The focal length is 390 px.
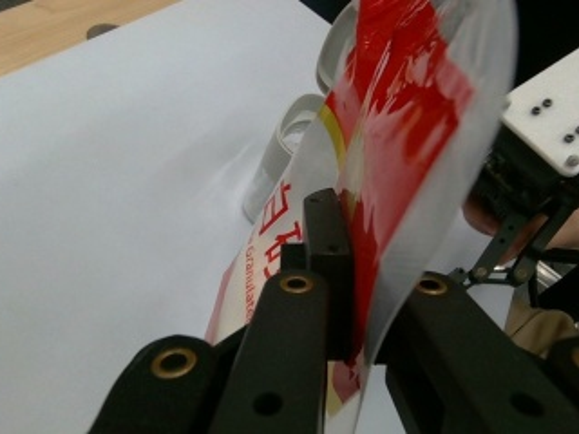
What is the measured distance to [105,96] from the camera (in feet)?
1.20

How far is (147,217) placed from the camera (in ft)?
1.05

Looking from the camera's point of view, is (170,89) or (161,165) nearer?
(161,165)

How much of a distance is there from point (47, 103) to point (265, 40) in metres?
0.26

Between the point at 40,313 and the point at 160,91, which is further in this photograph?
the point at 160,91

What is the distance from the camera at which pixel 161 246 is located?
0.31 meters

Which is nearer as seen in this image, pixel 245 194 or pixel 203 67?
pixel 245 194

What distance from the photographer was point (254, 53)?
0.46 meters

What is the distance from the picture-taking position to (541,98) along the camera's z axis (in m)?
0.20

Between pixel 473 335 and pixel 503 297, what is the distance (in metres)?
0.41

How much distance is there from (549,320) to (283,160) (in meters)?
0.39

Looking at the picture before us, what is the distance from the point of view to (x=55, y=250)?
0.28m

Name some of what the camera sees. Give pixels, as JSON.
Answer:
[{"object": "pouch", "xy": [404, 136]}]

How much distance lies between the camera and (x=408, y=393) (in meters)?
0.07

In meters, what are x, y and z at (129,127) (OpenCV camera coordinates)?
(-0.145, -0.081, 0.358)

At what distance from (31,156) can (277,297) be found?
0.32 meters

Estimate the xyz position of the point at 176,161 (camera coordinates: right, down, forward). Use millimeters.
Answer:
(-102, -50, 357)

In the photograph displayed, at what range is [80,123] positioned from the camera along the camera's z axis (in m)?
0.34
